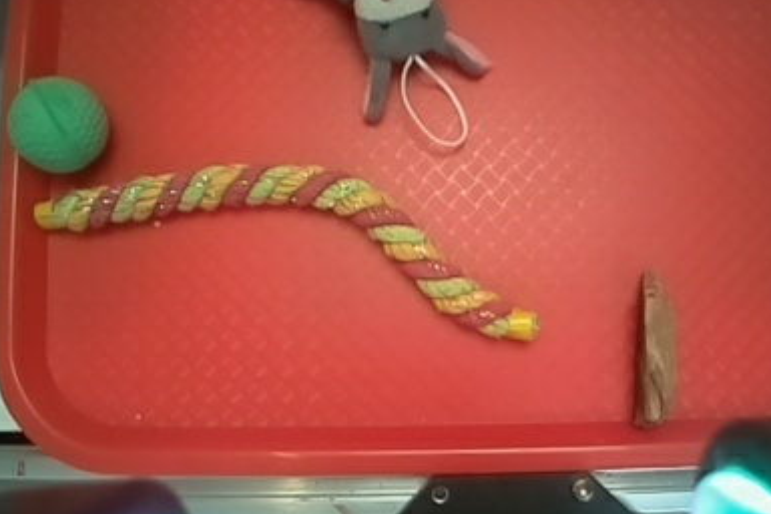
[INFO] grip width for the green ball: 3.9 centimetres
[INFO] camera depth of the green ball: 26.4 centimetres
